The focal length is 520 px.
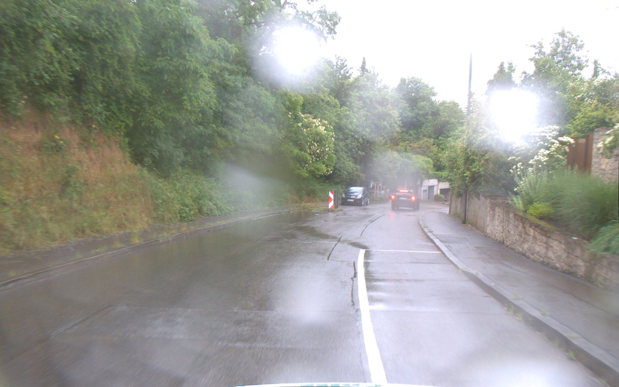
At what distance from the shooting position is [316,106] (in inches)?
1612

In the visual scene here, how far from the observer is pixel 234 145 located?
91.2 feet

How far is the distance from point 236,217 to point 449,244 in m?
10.3

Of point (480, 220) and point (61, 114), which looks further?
point (480, 220)

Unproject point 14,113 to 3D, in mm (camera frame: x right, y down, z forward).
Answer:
(-6639, -1629, 11541)

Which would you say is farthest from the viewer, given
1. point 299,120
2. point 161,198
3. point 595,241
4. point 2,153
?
point 299,120

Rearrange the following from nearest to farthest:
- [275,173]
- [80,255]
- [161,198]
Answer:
[80,255]
[161,198]
[275,173]

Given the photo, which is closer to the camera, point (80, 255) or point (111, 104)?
point (80, 255)

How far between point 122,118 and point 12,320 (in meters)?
7.84

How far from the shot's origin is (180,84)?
17.9 meters

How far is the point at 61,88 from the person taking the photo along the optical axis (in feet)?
44.4

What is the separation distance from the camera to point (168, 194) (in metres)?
17.7

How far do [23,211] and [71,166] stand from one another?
9.71 feet

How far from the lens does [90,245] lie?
11.4m

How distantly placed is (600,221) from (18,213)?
427 inches

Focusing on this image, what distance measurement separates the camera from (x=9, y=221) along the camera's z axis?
955 centimetres

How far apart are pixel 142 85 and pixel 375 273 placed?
11081 mm

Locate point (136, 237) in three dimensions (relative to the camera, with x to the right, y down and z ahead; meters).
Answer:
(-4.15, 1.05, 12.13)

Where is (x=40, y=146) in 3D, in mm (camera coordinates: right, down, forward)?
(-6576, -994, 12504)

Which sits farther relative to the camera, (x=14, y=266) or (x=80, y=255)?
(x=80, y=255)

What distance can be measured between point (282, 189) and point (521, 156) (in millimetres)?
18676

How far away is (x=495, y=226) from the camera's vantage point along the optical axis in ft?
47.7

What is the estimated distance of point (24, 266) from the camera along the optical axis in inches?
334
